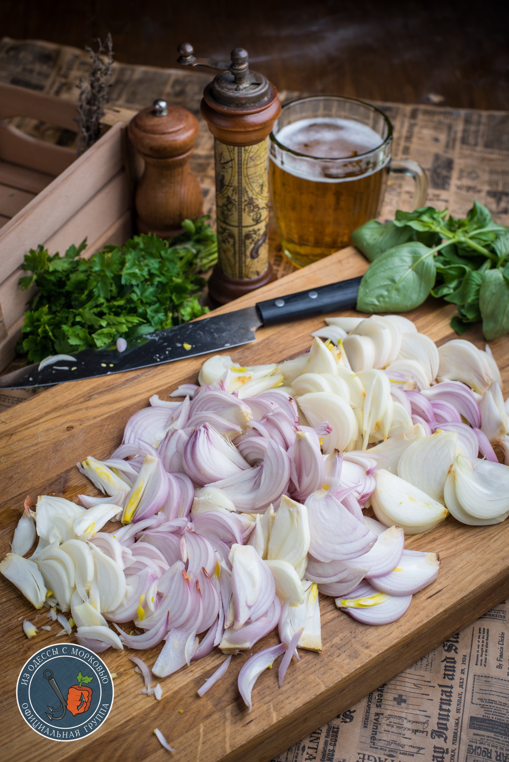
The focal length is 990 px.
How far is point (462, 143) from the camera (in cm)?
111.1
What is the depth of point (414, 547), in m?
0.693
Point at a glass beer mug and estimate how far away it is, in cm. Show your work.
Pixel: (331, 173)
Endpoints: (298, 266), (356, 100)
Apparent size = sqrt((356 - 298)^2 + (266 - 100)^2) = 176 px
True size ≈ 15.9 cm
Distance from the camera = focal length * true size / apparent size = 990 * 15.9 / 176 = 89.4 cm
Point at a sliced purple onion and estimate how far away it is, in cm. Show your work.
Pixel: (259, 482)
Endpoints: (234, 502), (289, 458)
Apparent size = sqrt((289 - 234)^2 + (502 - 458)^2) = 70 px
True size ≈ 4.9 cm
Distance from the camera = focal length * true size / apparent size = 990 * 4.9 / 70 = 69.3 cm
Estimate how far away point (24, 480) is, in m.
0.729
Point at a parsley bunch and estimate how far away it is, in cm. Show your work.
Pixel: (114, 290)
Endpoints: (24, 321), (216, 255)
Apparent size = sqrt((216 - 24)^2 + (321 - 255)^2) = 203 px
True size ≈ 16.9 cm
Distance from the camera = focal length * true size / apparent size = 990 * 16.9 / 203 = 82.4 cm
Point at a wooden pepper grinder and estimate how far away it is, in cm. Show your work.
Pixel: (239, 171)
Endpoints: (234, 50), (244, 292)
Apparent size = sqrt((244 - 234)^2 + (292 - 50)^2) = 242 px
True size ≈ 20.0 cm
Distance from the camera = focal length * true size / apparent size = 990 * 20.0 / 242 = 81.8 cm
